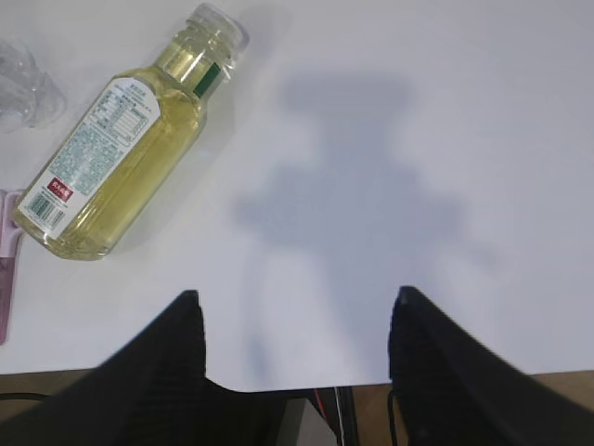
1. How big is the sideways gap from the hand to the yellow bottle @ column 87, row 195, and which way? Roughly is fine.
5 inches to the left
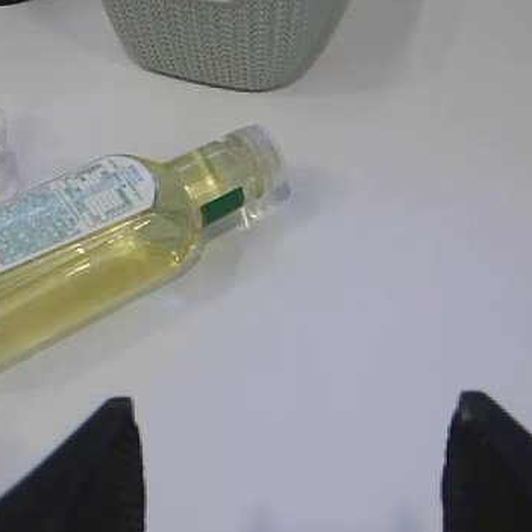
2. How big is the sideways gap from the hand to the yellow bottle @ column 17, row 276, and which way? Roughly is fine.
5 inches to the left
